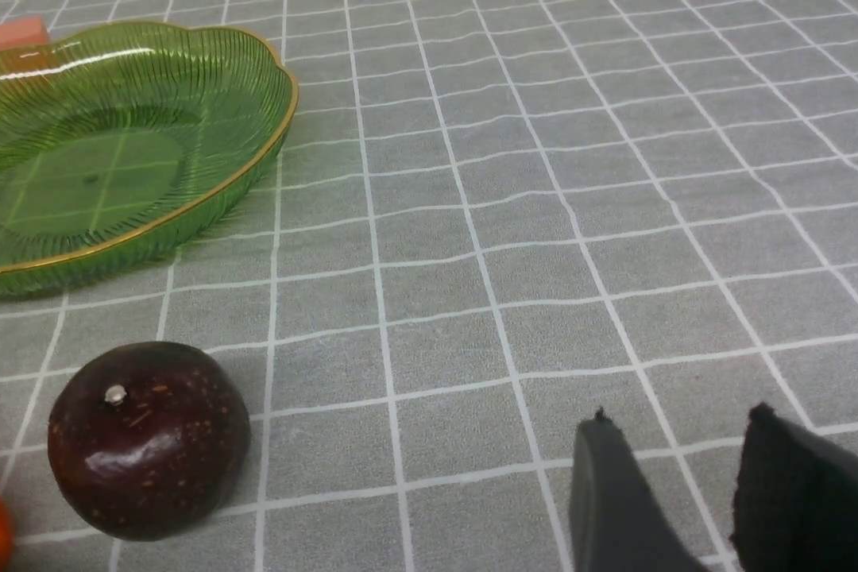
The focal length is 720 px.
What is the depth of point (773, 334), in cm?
28.9
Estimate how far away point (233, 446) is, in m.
0.240
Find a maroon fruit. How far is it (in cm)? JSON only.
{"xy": [148, 436], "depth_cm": 22.2}
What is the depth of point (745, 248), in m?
0.329
